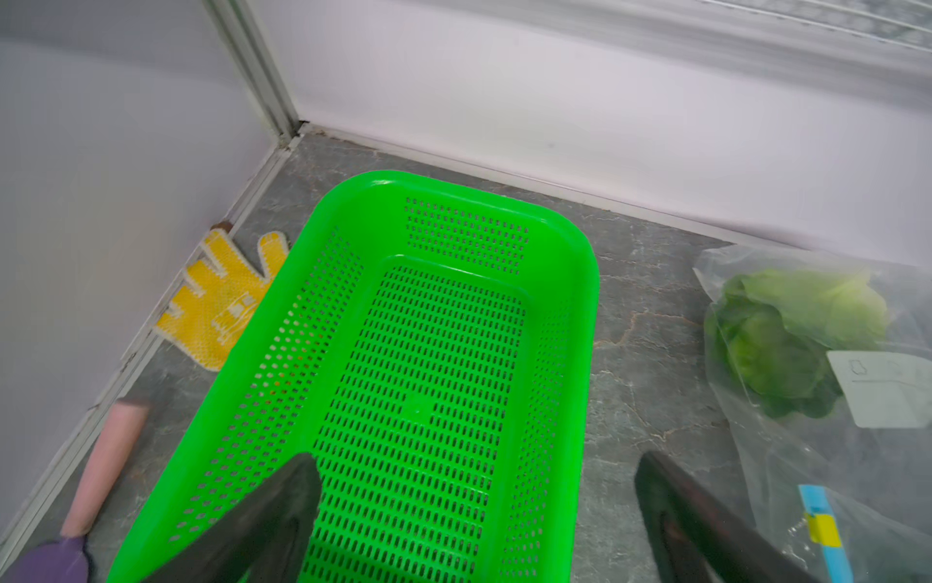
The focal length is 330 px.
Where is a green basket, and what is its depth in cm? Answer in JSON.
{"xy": [590, 282], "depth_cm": 28.4}
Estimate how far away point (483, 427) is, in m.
0.31
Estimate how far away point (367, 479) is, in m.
0.29
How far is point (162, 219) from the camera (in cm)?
38.4
